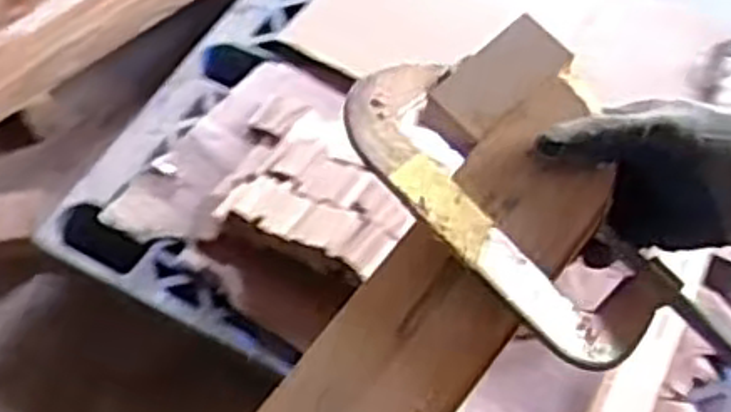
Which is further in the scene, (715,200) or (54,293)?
(54,293)

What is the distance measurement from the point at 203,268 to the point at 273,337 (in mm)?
163

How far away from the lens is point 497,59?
0.58 m

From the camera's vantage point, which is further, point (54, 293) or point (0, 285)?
point (0, 285)

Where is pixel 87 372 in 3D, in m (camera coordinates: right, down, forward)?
(-0.447, 0.267, 1.590)

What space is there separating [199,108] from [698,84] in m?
0.89

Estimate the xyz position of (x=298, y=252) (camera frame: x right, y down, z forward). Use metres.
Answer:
(-0.104, 0.072, 1.557)

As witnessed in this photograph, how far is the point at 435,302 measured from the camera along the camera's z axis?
21.43 inches

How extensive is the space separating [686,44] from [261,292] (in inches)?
35.26

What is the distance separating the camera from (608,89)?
1824 mm

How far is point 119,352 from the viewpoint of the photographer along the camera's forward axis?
159.0 centimetres

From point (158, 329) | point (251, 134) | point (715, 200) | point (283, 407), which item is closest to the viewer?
point (283, 407)

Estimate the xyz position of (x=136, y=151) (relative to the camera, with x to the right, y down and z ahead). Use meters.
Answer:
(-0.412, -0.097, 1.795)

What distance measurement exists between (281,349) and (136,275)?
0.926 feet

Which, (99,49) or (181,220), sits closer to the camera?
(181,220)

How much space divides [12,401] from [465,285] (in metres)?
1.25

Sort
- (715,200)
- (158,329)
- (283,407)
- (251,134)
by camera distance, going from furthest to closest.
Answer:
(251,134) → (158,329) → (715,200) → (283,407)

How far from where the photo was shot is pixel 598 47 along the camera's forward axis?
183.0 centimetres

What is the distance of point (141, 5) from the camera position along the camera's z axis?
6.583 ft

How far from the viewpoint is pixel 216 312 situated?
1.57m

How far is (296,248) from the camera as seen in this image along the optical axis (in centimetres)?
155.7

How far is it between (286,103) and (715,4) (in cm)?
92.0

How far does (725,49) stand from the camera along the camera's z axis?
5.781 ft
